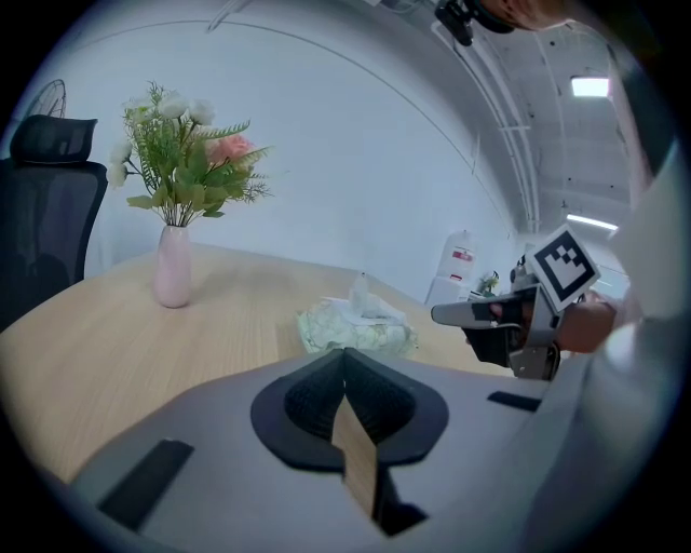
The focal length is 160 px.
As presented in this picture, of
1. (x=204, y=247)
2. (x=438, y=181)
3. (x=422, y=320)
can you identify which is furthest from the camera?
(x=438, y=181)

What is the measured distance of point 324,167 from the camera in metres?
0.756

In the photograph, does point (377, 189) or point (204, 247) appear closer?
point (204, 247)

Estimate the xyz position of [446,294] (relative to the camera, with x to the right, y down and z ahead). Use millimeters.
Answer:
(913, 194, 1306)

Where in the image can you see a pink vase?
(173, 267)

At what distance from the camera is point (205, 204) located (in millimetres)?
181

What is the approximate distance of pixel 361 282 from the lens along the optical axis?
0.209 meters

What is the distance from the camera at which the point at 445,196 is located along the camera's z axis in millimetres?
1238

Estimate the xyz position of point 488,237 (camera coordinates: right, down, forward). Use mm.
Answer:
(2131, -524, 1909)

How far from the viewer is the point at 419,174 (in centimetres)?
104.5

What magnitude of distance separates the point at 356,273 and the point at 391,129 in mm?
991

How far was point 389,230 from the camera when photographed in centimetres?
104.6

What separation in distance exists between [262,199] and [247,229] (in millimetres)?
156

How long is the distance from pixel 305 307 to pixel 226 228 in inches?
23.49

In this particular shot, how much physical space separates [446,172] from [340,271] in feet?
4.382

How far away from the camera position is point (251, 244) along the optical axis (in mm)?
699

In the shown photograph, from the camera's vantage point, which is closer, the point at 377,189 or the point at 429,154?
the point at 377,189

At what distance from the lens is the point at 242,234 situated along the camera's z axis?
26.33 inches
